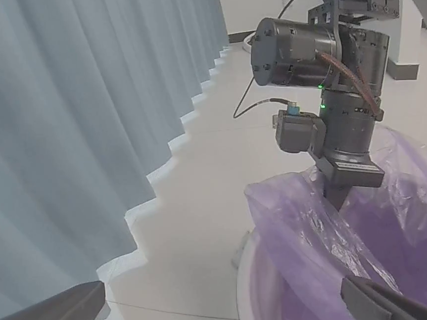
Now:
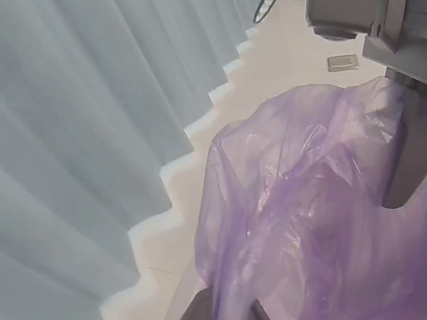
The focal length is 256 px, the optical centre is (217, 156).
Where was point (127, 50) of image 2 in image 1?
[102, 108]
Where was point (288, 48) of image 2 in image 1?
[239, 102]
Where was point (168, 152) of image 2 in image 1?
[133, 197]
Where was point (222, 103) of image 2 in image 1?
[179, 152]
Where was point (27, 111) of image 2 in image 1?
[18, 162]
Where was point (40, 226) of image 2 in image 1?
[32, 265]
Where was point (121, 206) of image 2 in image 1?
[92, 247]
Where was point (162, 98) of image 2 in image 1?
[129, 150]
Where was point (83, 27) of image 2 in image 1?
[67, 86]
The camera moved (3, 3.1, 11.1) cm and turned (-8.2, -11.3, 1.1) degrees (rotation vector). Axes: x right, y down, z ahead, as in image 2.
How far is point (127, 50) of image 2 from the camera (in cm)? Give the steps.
In image 1: (102, 108)
Lens distortion: too large to triangulate
Depth by eye ≈ 54.7 cm
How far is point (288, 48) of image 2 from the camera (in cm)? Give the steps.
In image 1: (239, 102)
Lens distortion: too large to triangulate
Depth by eye ≈ 107.0 cm
